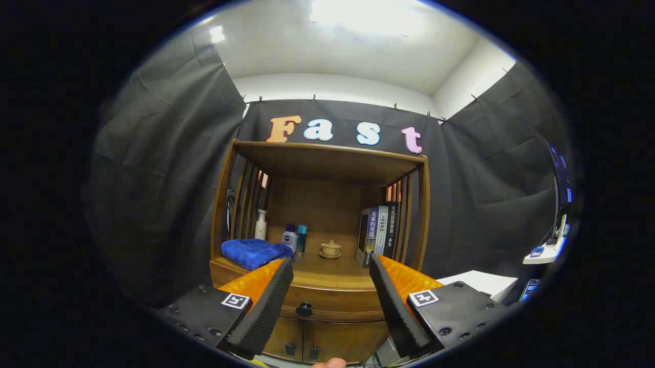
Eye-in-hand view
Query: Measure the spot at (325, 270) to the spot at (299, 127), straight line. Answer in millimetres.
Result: 1175 mm.
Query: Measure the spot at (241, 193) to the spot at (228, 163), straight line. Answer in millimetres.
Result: 158 mm.
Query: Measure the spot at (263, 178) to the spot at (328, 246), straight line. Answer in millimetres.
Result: 422 mm.
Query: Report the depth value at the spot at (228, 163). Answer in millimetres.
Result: 410 mm.
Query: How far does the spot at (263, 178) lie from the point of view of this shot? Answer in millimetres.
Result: 688 mm.
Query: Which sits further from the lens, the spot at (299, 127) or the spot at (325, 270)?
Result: The spot at (299, 127).
